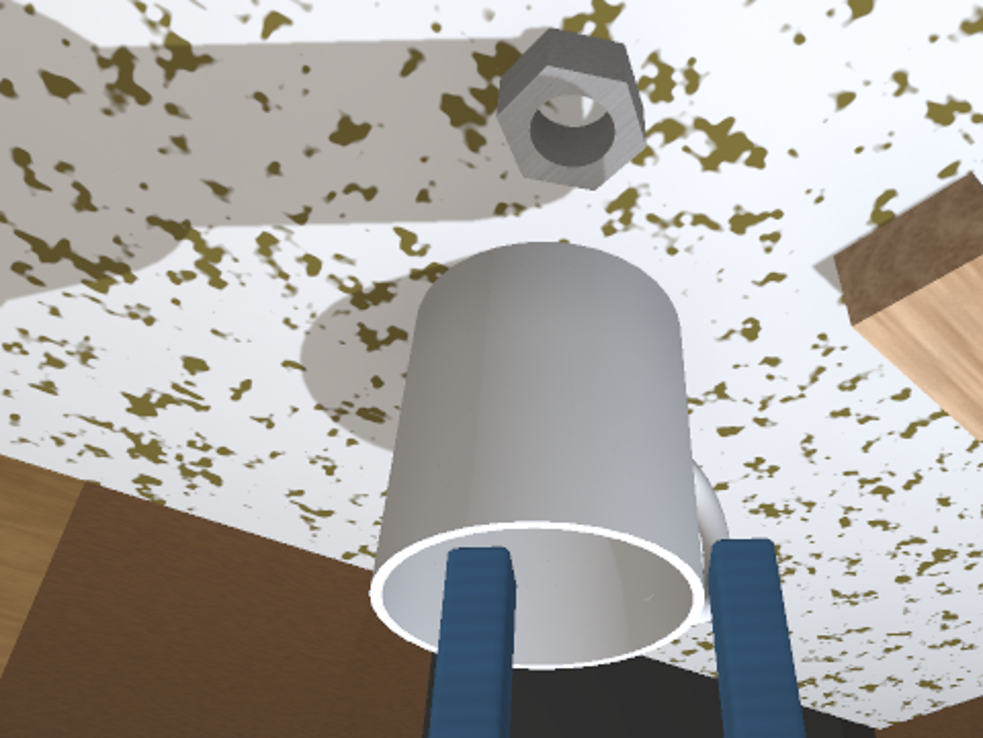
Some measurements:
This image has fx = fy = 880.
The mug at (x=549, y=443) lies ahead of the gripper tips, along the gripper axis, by 6.2 cm.
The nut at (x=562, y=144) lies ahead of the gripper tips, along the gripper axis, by 12.6 cm.
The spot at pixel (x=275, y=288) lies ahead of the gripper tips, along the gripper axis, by 13.6 cm.
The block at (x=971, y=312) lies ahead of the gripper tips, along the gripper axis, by 10.4 cm.
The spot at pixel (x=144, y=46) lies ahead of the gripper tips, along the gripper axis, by 13.5 cm.
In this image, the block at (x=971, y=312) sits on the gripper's right.
